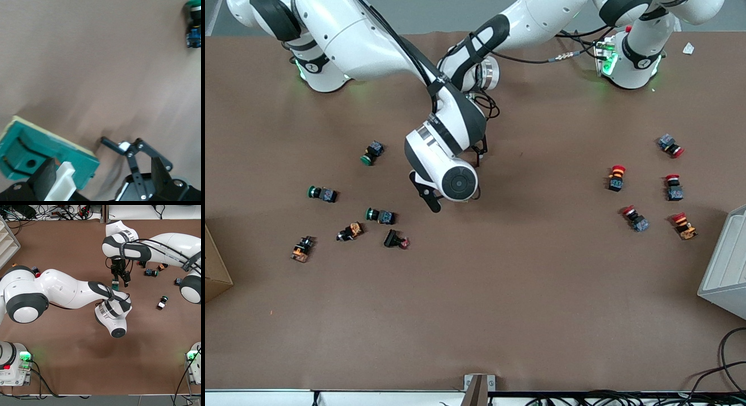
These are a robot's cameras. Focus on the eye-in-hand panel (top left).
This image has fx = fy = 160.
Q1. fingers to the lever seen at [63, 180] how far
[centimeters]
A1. 4.2 centimeters

